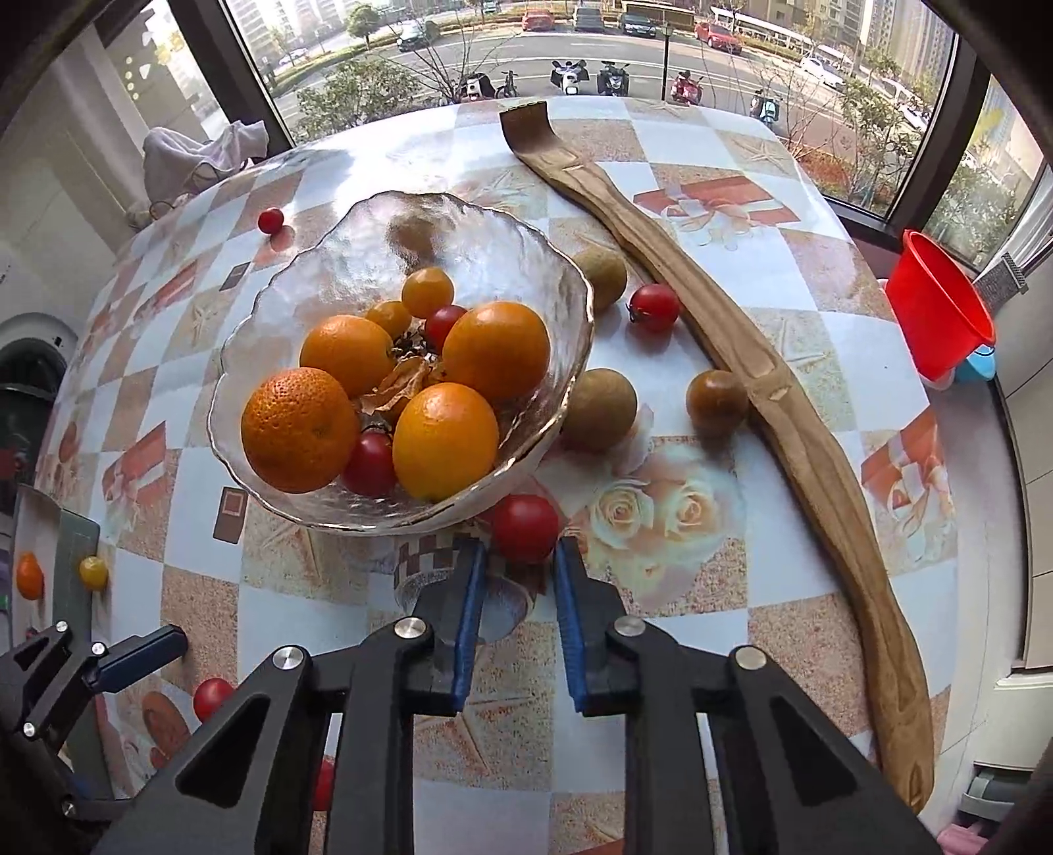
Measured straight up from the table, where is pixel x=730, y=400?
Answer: approximately 0.017 metres
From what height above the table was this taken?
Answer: approximately 0.132 metres
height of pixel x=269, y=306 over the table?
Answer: approximately 0.044 metres
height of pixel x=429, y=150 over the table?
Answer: approximately 0.000 metres
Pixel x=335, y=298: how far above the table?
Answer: approximately 0.024 metres
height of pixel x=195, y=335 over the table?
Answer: approximately 0.000 metres
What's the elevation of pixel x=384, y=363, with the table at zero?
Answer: approximately 0.022 metres
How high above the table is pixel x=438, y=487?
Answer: approximately 0.029 metres
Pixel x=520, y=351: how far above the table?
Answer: approximately 0.031 metres
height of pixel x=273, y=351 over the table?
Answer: approximately 0.033 metres
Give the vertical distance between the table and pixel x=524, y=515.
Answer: approximately 0.017 metres
